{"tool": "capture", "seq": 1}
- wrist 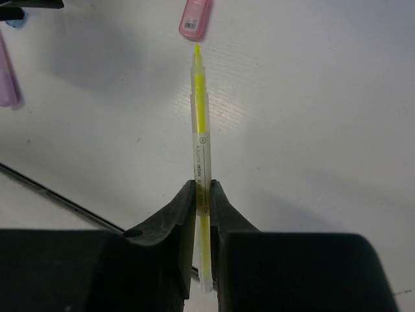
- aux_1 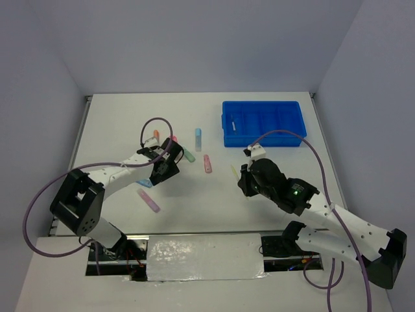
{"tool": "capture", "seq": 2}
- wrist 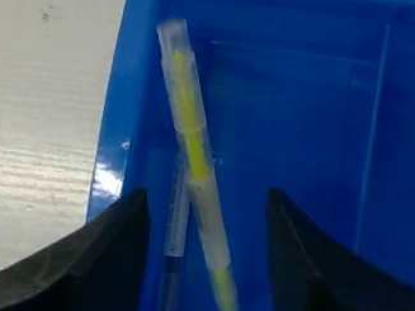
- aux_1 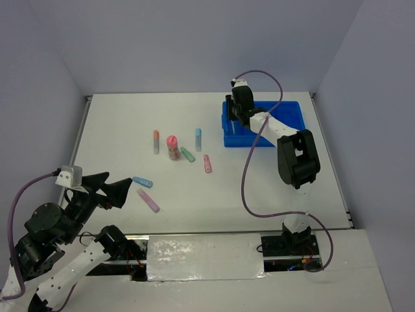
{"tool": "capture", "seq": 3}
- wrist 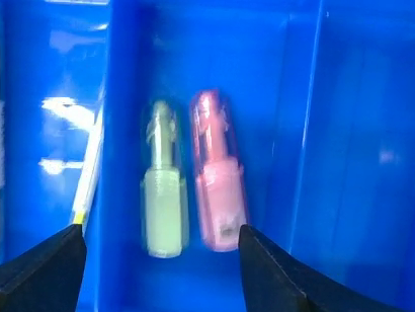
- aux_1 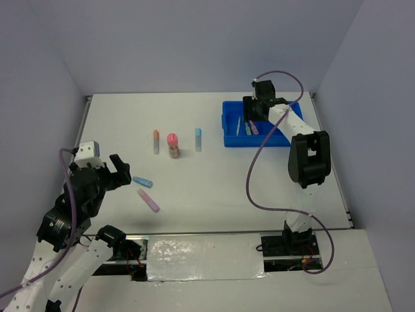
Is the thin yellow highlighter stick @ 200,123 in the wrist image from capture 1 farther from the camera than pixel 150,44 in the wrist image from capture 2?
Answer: No.
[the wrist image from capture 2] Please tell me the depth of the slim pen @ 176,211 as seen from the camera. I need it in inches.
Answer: 9.1 inches.
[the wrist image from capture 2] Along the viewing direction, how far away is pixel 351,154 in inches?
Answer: 9.1 inches.
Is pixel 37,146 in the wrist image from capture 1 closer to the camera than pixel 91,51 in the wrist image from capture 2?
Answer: No.
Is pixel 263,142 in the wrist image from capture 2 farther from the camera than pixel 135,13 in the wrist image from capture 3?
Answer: Yes.
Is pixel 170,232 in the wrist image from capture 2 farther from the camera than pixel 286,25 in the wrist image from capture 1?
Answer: No.
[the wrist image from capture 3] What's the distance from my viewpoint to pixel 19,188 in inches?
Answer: 8.9 inches.
